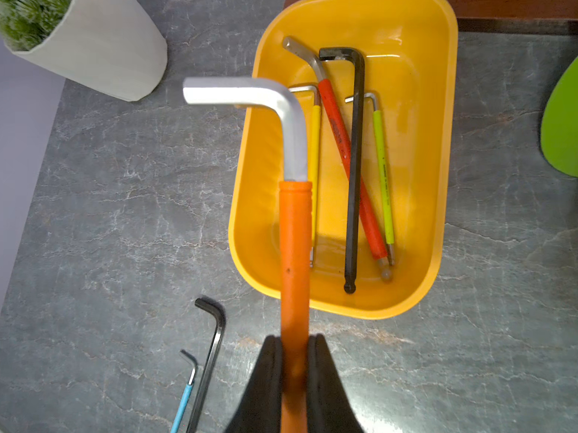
Quick one: depth of the spot at pixel [379, 71]? I need it in metres. -> 0.254 meters
For my depth test, please say which of the spot at pixel [207, 129] and the spot at pixel [428, 365] is the farther object. -> the spot at pixel [207, 129]
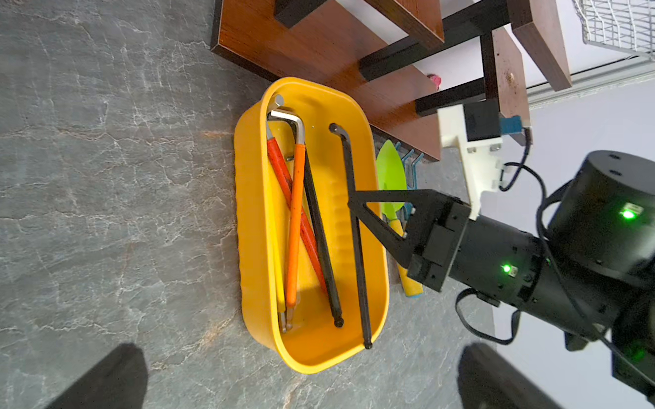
Quick one: depth of the spot at pixel [194, 232]? I need it in metres. -> 0.284 meters
For my depth test, please say which of the spot at pixel [592, 399] and the spot at pixel [85, 251] is the farther object. -> the spot at pixel [592, 399]
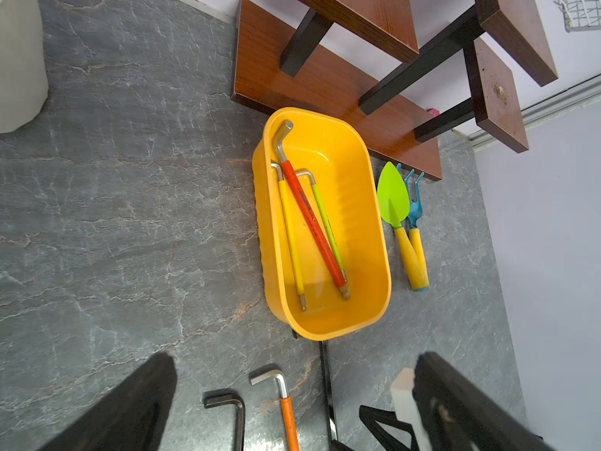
Quick one: depth of the spot at pixel [292, 267]? I need it in metres. -> 0.324 meters
For my depth test, please say which of the spot at pixel [180, 331] and the spot at pixel [8, 73] is the farther object. -> the spot at pixel [180, 331]
